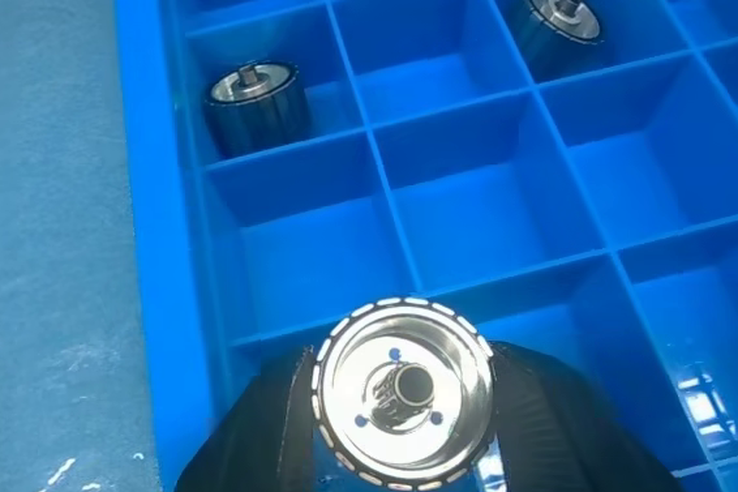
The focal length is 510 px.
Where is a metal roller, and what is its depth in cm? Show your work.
Position in the image: (256, 105)
Opposite edges: (206, 119), (303, 94)
Span in the image = sqrt((303 - 206)**2 + (119 - 94)**2) = 100 px
Real span ~ 3.4 cm
Depth = focal length * real span / span in the image = 510 * 3.4 / 100 = 17.3 cm
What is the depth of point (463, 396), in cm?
10.0
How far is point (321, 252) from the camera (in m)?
0.172
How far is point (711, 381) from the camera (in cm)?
14.4
